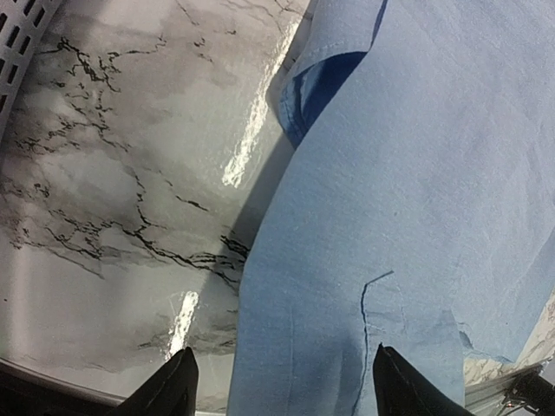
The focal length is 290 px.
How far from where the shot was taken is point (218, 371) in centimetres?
13.6

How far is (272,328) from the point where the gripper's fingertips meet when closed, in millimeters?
28

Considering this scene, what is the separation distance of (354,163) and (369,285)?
0.212ft

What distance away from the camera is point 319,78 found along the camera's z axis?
11.2 centimetres

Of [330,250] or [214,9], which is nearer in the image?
[214,9]

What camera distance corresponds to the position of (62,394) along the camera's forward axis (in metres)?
0.112

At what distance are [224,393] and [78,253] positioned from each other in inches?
4.21

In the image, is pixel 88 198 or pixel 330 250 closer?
pixel 88 198

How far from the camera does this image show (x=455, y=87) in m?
0.136

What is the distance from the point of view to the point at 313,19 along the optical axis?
10.1 cm

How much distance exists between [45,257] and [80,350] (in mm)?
50

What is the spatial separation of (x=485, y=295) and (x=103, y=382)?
27.8cm

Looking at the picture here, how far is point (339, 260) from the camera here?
137mm

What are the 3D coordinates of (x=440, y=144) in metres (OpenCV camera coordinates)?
(0.086, -0.038, 0.141)

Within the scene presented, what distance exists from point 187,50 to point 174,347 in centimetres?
13.3

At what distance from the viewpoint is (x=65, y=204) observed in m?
0.096

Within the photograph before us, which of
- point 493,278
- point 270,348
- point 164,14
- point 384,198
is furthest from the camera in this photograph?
point 493,278

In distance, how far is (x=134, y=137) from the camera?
0.328 feet

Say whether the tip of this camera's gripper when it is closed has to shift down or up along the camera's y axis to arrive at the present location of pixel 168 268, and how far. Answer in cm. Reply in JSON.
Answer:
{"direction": "up", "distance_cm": 3.0}

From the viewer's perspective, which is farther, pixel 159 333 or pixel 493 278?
pixel 493 278

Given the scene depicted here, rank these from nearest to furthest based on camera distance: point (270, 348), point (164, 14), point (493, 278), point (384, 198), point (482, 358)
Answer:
point (164, 14) → point (270, 348) → point (384, 198) → point (493, 278) → point (482, 358)

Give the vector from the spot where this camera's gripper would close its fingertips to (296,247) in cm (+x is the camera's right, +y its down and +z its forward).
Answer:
(0.5, -3.8, 3.5)

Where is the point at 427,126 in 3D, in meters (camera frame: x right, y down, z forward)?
(0.076, -0.045, 0.136)

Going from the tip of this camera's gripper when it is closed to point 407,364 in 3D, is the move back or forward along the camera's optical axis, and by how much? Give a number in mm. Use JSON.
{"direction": "back", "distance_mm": 18}

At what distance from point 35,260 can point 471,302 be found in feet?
0.913

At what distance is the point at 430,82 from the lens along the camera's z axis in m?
0.131

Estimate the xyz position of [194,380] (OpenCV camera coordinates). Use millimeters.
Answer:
(-32, 61, 91)
